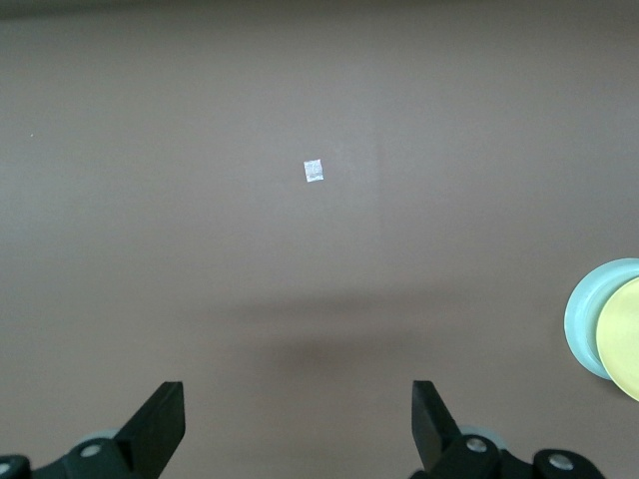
Can you see a small square marker? Answer yes or no. Yes.
Where along the depth axis is the point at (266, 348), counting from the camera (cm)? About 57.5cm.
Find the distance between the point at (333, 28) and the camera. Report lengths in cm. About 54.0cm.
